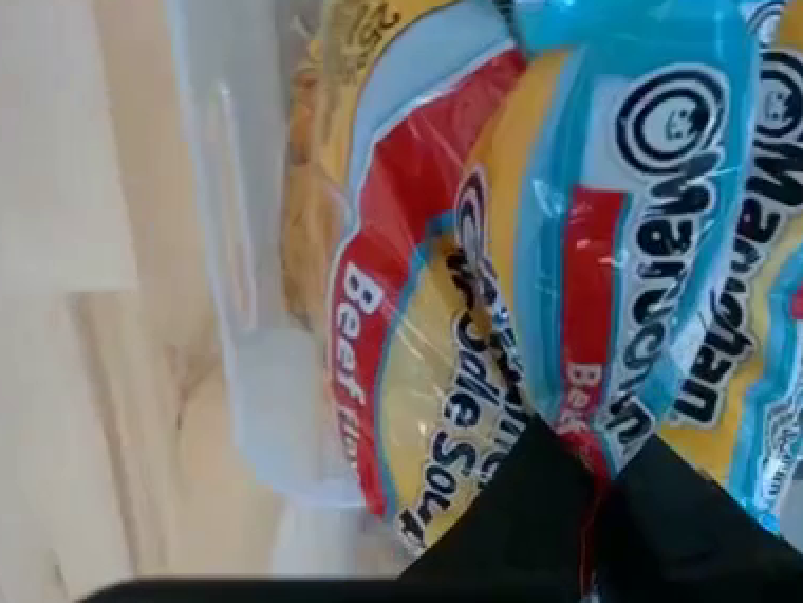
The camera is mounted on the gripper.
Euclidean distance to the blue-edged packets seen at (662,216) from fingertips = 41mm
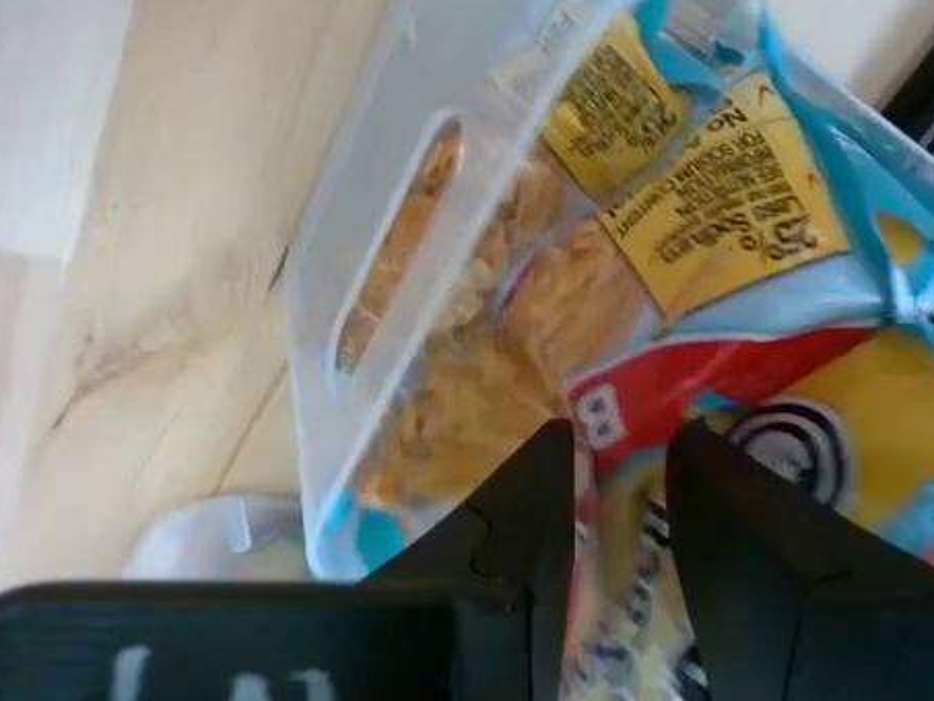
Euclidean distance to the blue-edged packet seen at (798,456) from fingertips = 27mm
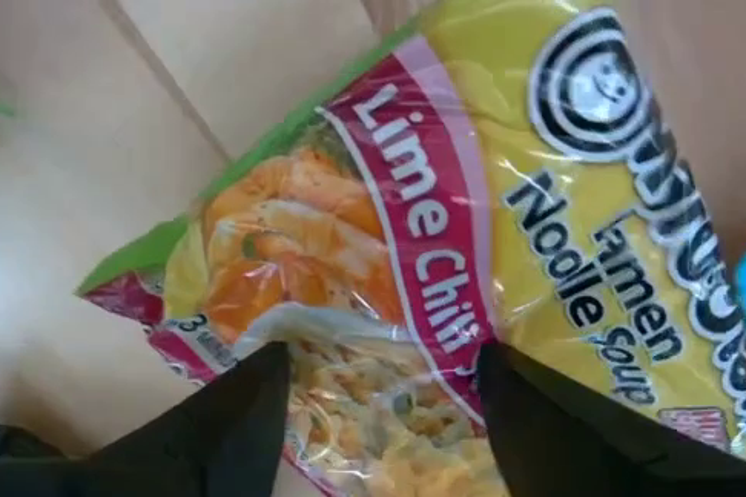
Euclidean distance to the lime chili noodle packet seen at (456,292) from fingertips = 27mm
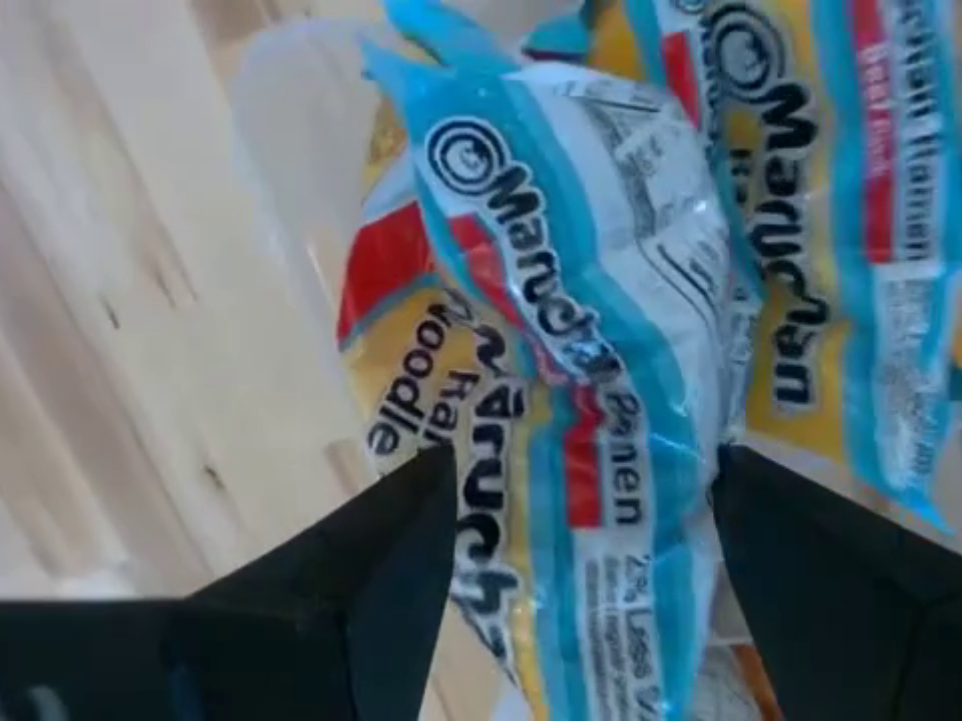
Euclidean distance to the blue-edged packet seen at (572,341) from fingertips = 23mm
